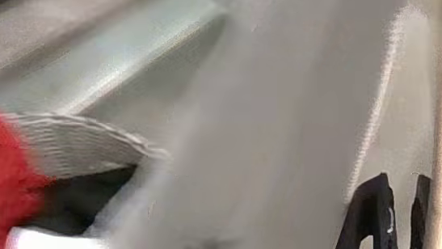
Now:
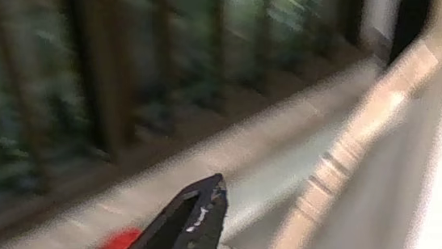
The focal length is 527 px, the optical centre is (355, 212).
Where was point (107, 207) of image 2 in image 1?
out of view
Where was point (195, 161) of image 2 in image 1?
[34, 12]
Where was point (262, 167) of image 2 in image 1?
[121, 22]
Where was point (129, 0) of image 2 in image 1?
out of view
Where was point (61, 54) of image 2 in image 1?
out of view
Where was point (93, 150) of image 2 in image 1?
out of view
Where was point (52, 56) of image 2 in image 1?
out of view
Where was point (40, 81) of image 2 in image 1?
out of view
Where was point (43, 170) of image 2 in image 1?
out of view
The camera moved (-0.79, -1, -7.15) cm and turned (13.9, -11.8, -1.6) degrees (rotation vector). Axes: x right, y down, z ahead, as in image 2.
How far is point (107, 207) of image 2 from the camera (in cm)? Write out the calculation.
In image 1: out of view, so can't triangulate
Depth ≈ 93.7 cm
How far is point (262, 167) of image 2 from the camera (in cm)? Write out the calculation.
In image 1: (121, 22)
Lens distortion: small
Corrected for the turn = (121, 22) rotated by (-13.9, 11.8, 1.6) degrees = (254, 161)
Shift in x = 254 − 262 = -8 px, too small to triangulate
Depth ≈ 122.8 cm
